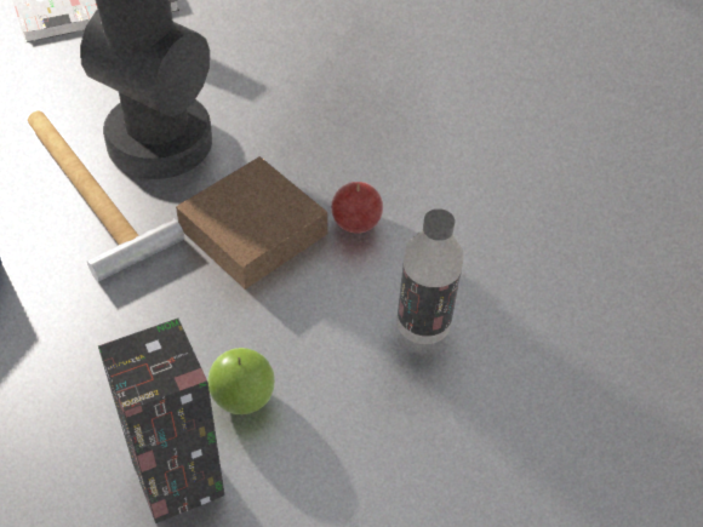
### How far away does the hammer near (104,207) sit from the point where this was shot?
44.7 inches.

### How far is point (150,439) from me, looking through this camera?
31.7 inches.

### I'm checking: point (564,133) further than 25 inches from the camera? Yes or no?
Yes.

